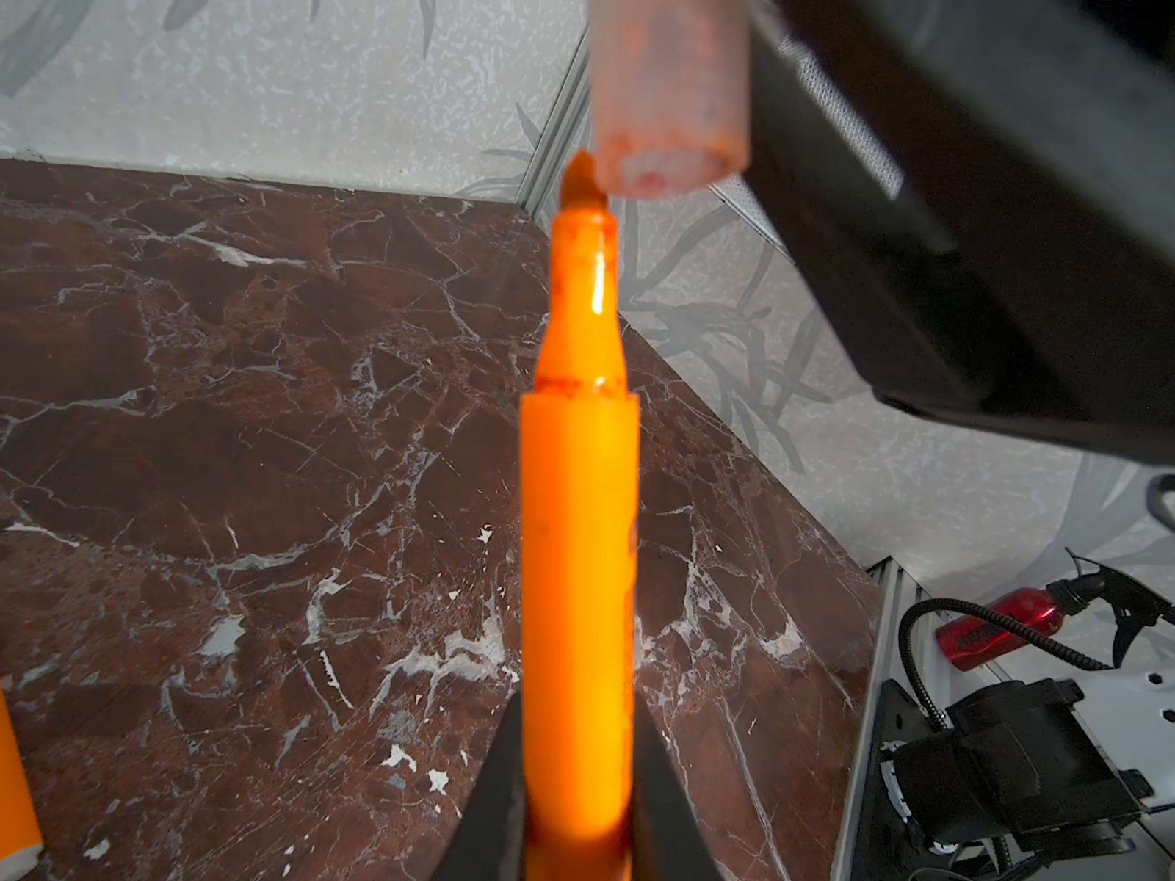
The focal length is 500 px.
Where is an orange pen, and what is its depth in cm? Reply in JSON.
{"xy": [579, 580], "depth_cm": 5.8}
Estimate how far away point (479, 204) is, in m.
0.677
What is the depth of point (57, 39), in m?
0.351
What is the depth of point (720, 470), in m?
0.574
